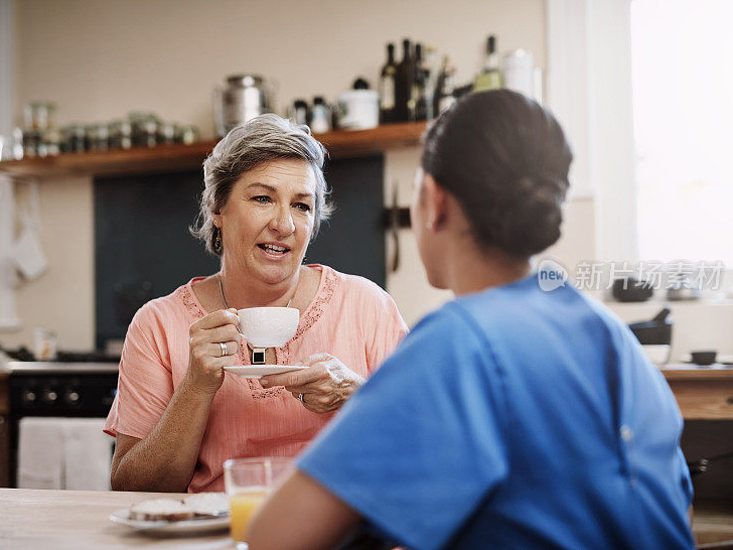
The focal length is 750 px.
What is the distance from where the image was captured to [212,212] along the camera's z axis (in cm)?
175

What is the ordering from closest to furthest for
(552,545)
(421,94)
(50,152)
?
(552,545)
(421,94)
(50,152)

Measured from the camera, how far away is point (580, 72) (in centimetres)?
340

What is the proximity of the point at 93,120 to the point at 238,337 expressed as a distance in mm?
3268

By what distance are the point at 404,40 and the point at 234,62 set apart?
0.98 metres

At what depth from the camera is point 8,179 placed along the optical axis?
427 centimetres

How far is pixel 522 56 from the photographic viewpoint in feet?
10.8

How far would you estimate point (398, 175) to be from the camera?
3.65 meters

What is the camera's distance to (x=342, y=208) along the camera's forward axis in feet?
12.1

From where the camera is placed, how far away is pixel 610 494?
724 millimetres

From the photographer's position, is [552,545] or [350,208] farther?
[350,208]

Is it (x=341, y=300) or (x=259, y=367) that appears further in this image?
(x=341, y=300)

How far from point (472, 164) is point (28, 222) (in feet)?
13.1

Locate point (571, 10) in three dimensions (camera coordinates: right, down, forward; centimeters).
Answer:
(93, -119, 342)

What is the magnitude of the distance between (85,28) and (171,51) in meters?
0.59

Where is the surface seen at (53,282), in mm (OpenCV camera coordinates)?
(-1752, 42, 4208)

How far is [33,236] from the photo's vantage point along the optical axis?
166 inches

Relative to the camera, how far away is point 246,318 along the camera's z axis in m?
1.33

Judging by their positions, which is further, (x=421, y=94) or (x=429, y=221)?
(x=421, y=94)

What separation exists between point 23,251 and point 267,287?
10.0ft

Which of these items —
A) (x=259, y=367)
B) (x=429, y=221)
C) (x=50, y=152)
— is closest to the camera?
(x=429, y=221)

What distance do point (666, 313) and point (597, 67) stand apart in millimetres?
1230

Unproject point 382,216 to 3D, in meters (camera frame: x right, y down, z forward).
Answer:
(0.08, -0.28, 3.64)
